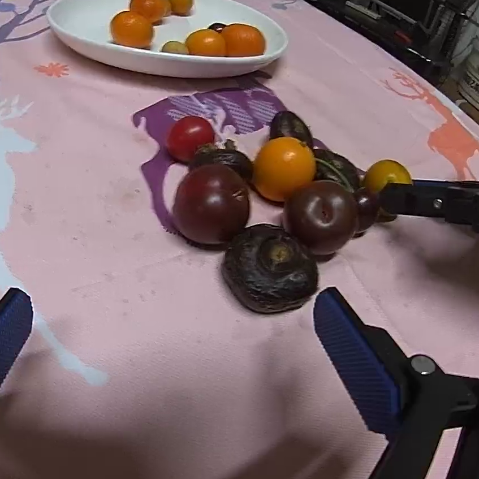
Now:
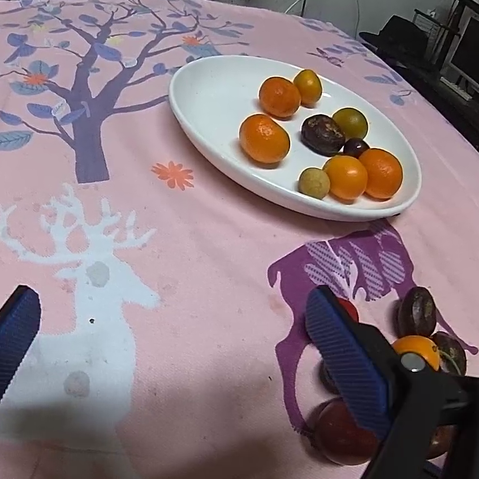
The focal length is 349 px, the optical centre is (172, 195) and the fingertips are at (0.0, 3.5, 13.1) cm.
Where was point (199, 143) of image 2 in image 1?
[67, 36]
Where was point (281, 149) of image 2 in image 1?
[144, 34]
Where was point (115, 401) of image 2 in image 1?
out of view
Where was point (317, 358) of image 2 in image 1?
[184, 174]
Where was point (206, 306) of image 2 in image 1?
[76, 145]
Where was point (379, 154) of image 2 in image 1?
[239, 27]
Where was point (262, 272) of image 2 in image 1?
[127, 119]
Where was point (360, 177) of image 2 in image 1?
[217, 43]
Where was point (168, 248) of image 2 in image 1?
[44, 112]
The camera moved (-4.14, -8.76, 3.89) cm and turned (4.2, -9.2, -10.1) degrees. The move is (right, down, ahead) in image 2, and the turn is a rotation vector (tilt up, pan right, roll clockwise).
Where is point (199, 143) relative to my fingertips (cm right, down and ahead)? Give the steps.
Same point in image 1: (67, 36)
Lens distortion: too large to triangulate
Depth ≈ 24.6 cm
Right of the camera = (x - centre x) * depth / focal length = (199 - 172) * 24.6 / 349 = 1.9 cm
Down from the camera = (y - centre y) * depth / focal length = (143 - 195) * 24.6 / 349 = -3.7 cm
From the fingertips = (right, down, depth) - fingertips = (1.9, -3.7, 24.6) - (0.0, 3.5, 13.1) = (1.9, -7.2, 11.5) cm
Is that point where the fingertips would close? no
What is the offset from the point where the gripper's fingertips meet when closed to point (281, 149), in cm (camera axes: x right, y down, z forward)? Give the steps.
Same point in image 1: (144, 34)
Lens distortion: too large to triangulate
Depth ≈ 26.5 cm
Right of the camera ≈ 8.6 cm
Down from the camera ≈ -3.7 cm
From the fingertips = (right, down, depth) - fingertips = (8.6, -3.7, 26.5) - (0.0, 3.5, 13.1) = (8.6, -7.2, 13.4) cm
Is that point where the fingertips would close? no
